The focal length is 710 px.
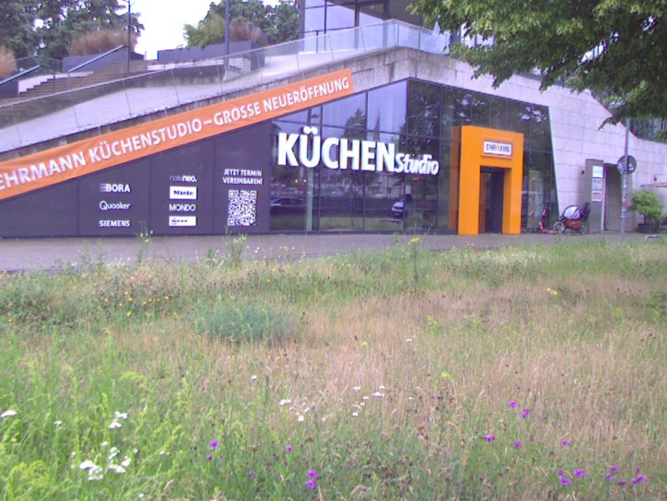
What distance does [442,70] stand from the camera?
26.0 metres

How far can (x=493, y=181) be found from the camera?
98.7 feet

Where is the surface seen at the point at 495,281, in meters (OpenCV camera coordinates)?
(2.31, 0.42, 10.54)

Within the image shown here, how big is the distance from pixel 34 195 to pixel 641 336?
1389cm

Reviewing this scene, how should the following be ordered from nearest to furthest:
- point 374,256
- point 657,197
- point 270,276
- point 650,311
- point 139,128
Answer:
point 650,311
point 270,276
point 374,256
point 139,128
point 657,197

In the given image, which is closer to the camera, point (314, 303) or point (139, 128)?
point (314, 303)

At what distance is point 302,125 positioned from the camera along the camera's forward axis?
21.6 metres

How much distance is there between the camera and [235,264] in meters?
11.3

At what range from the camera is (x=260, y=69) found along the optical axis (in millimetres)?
20942

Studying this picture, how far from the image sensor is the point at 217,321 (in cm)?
625

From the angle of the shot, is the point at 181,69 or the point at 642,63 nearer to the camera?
the point at 642,63

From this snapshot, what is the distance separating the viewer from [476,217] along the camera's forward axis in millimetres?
27580

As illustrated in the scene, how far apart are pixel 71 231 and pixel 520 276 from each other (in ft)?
36.2

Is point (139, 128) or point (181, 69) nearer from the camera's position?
point (139, 128)

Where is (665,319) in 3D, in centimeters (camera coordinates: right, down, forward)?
(351, 69, 794)

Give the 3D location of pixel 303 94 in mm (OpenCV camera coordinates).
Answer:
(-943, -4598, 21517)

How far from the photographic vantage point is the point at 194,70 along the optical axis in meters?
22.5

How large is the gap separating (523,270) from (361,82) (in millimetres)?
13303

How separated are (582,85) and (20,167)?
12.3 meters

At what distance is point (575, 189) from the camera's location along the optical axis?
3418cm

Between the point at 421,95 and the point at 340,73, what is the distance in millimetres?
23758

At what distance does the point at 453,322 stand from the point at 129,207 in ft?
40.9

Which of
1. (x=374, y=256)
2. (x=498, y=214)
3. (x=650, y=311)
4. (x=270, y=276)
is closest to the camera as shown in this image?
(x=650, y=311)
